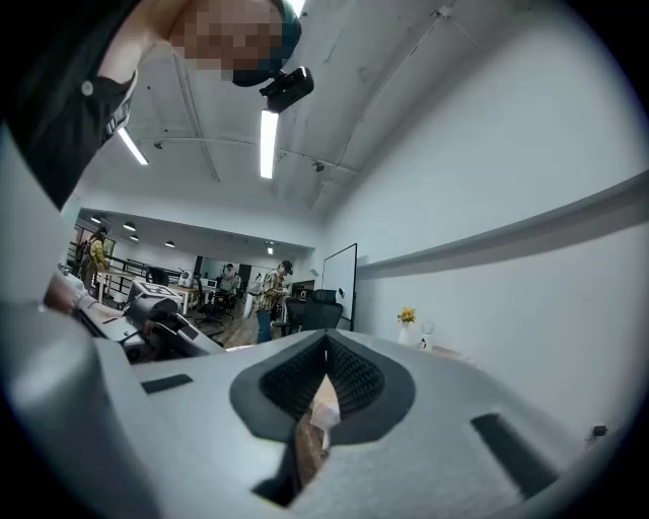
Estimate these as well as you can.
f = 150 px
please estimate depth for pixel (318, 178)
Answer in centimetres.
Answer: 275 cm
Let me know the depth of pixel (393, 195). Answer in centimetres.
Answer: 140 cm
Work out how far pixel (228, 189) is from the camera's viewpoint. Answer in centimetres.
Answer: 326 cm
How far away from the viewer does pixel (294, 242) sit? Answer in centimetres.
Answer: 362 cm
By what amount is pixel (339, 175) deeper than pixel (382, 172)? Answer in centimetres.
Answer: 80 cm
What depth would a depth sensor at the camera report for pixel (213, 268)? Answer in centimetres.
Answer: 465 cm
What's the as-the-crow-flies distance from pixel (339, 175) to pixel (393, 195)? Answer in centimetres.
Answer: 135 cm
Can you estimate how far pixel (318, 178) is from pixel (382, 172)? Answer in centimetres.
Answer: 147 cm
